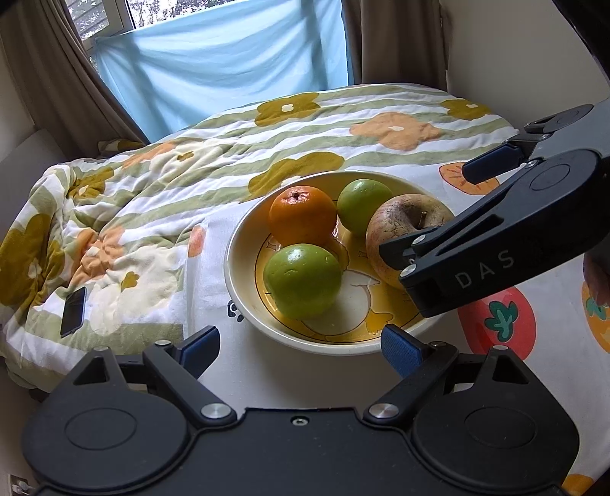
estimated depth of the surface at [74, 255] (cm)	62.9
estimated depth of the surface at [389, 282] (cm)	19.6
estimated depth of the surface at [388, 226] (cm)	18.2
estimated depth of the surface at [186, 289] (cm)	25.3
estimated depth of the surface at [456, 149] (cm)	68.9
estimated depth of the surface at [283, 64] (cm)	123.0
